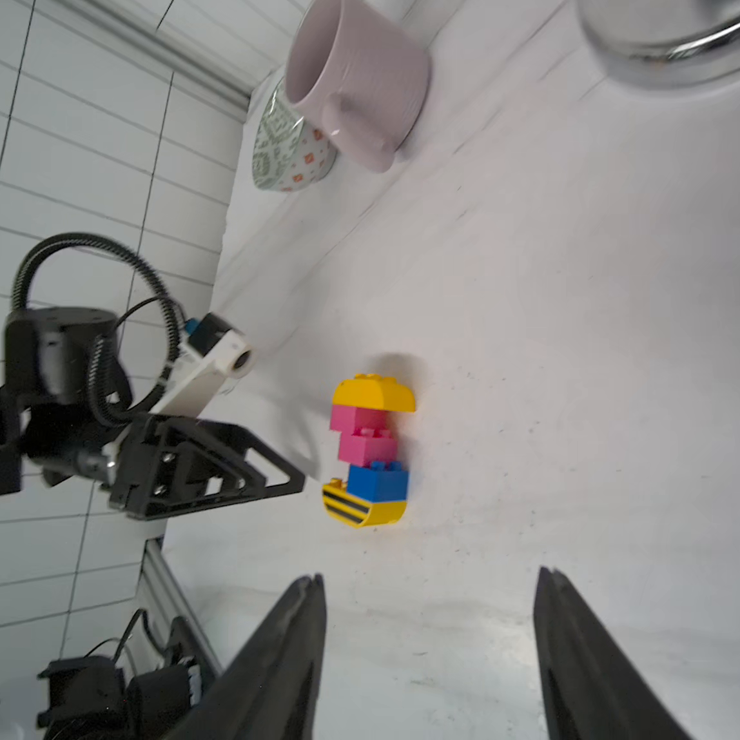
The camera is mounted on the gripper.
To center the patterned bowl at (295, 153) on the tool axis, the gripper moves 4.9 inches to the left and 2.5 inches up.
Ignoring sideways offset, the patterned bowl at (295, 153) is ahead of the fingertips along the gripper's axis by 14.8 inches.
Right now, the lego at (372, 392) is 8.6 inches from the gripper tips.
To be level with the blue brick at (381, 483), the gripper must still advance 6.5 inches.
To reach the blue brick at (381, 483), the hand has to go left.
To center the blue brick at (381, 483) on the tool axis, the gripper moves 1.3 inches to the left and 4.7 inches down.
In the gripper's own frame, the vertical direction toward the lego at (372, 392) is down.
